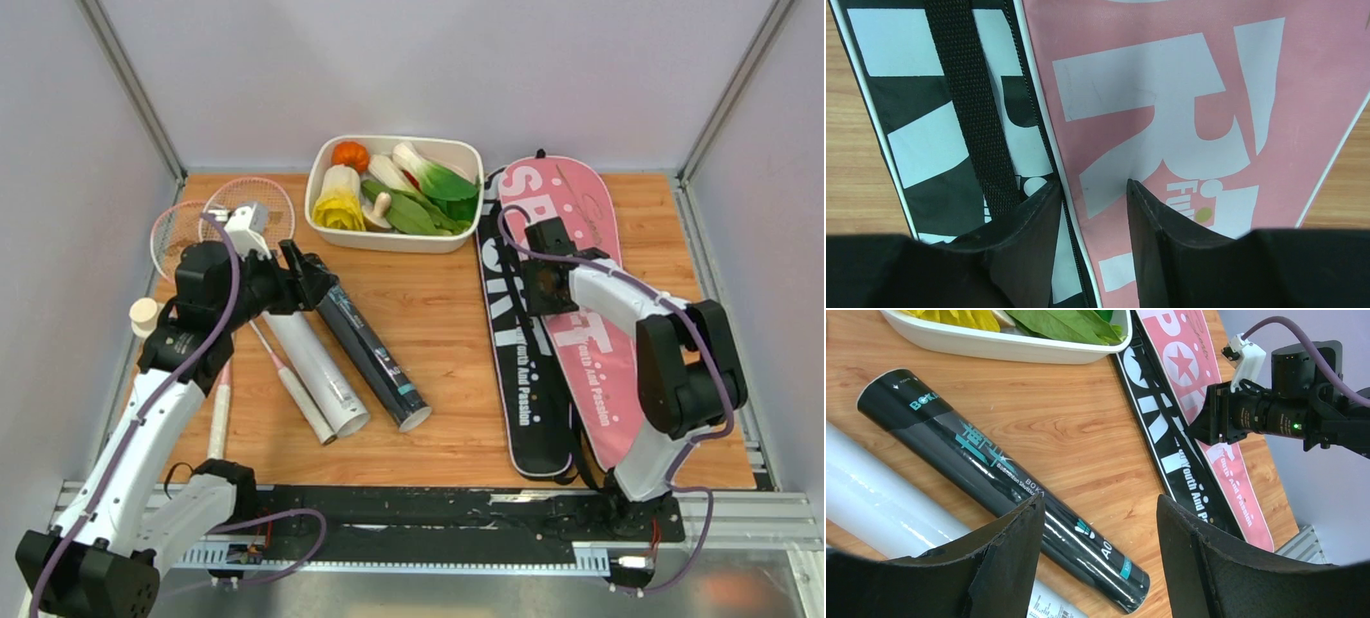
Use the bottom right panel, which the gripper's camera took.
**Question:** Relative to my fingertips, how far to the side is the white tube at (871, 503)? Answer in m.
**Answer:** 0.209 metres to the left

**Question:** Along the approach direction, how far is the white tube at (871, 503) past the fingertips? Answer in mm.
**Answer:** 49 millimetres

